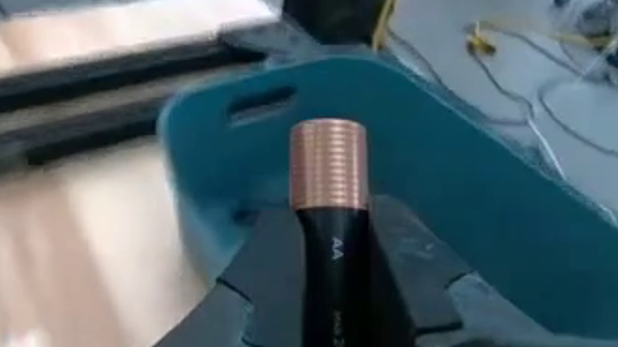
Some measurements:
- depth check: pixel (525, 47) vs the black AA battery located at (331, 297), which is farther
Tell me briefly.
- Looks like pixel (525, 47).
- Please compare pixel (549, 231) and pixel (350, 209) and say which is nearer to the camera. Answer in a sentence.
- Pixel (350, 209) is nearer the lens.
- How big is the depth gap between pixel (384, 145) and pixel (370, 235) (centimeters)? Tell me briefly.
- Looks like 25.5 cm.
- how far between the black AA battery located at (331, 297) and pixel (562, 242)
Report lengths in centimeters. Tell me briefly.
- 22.2 cm or so.
